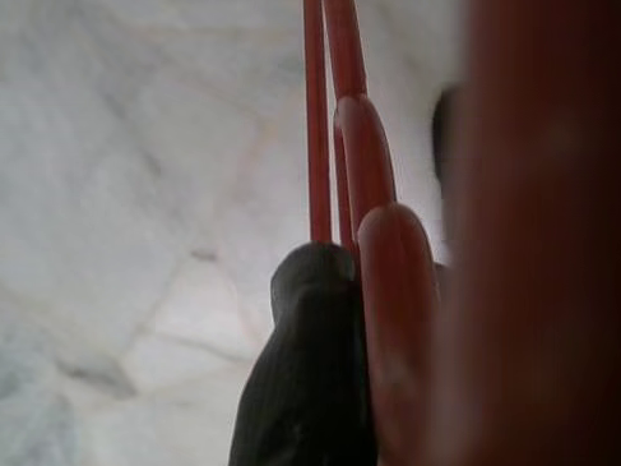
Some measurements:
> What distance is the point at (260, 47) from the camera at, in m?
Estimated at 0.597 m.
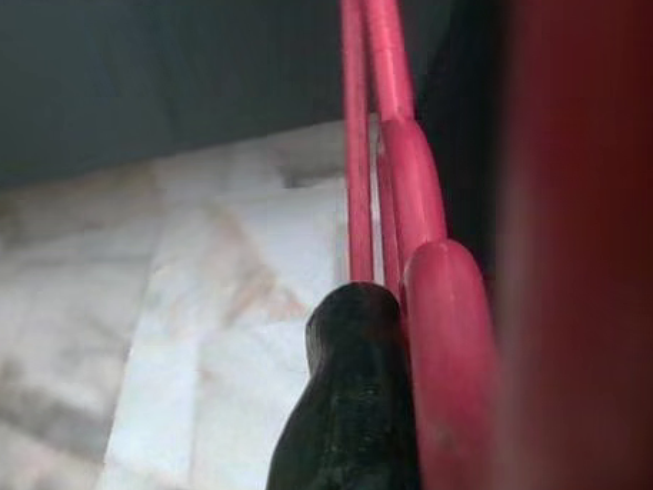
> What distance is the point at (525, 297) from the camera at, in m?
Estimated at 0.089 m.
